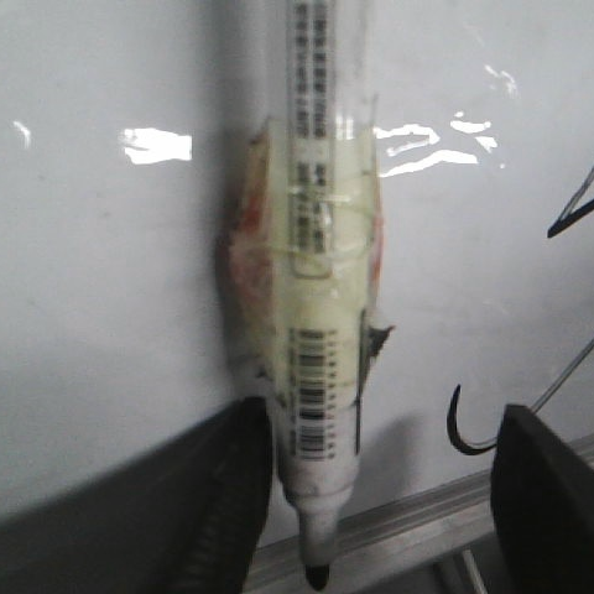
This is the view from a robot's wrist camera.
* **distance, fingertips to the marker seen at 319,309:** 0.035 meters.
